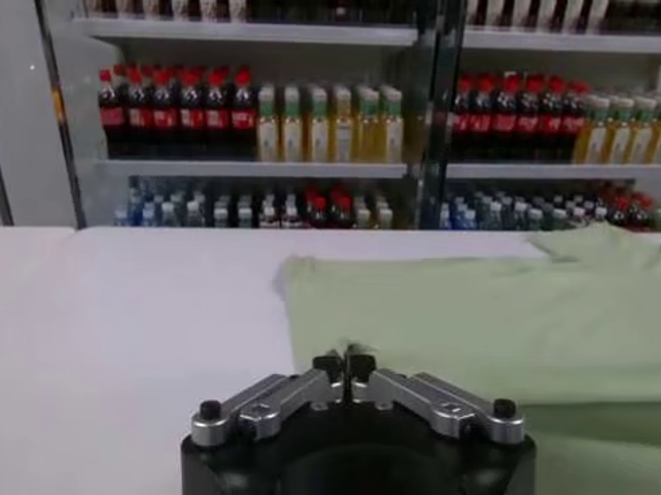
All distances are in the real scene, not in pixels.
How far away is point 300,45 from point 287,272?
1.164m

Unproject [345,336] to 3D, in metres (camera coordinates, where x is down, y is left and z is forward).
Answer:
(0.081, -0.013, 0.404)

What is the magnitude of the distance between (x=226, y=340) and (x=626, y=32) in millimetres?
1482

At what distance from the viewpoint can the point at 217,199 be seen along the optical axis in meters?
1.470

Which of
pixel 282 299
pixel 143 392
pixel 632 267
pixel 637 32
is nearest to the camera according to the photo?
pixel 143 392

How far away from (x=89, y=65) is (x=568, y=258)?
1.263 metres

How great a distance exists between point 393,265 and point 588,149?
3.779 ft

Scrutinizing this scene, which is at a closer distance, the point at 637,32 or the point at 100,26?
the point at 100,26

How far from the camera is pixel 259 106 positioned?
4.102 ft

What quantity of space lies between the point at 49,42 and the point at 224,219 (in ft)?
2.011

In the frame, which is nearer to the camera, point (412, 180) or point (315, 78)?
point (412, 180)

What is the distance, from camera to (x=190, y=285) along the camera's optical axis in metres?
0.469

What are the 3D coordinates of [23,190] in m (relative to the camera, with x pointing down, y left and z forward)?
(-0.246, 1.321, 1.853)

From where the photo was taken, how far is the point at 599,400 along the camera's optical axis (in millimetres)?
327

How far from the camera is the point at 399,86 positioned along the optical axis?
1355mm

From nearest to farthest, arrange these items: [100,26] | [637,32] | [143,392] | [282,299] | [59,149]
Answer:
[143,392], [282,299], [100,26], [637,32], [59,149]

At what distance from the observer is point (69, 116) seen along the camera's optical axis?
1133 mm

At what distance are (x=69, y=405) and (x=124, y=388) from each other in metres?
0.038

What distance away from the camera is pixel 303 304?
1.461 ft

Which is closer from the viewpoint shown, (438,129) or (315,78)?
(438,129)

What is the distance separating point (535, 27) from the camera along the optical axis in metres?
1.268

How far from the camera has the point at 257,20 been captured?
1178 millimetres

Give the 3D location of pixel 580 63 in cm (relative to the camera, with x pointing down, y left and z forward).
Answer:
(-64.0, -87.2, 157.9)
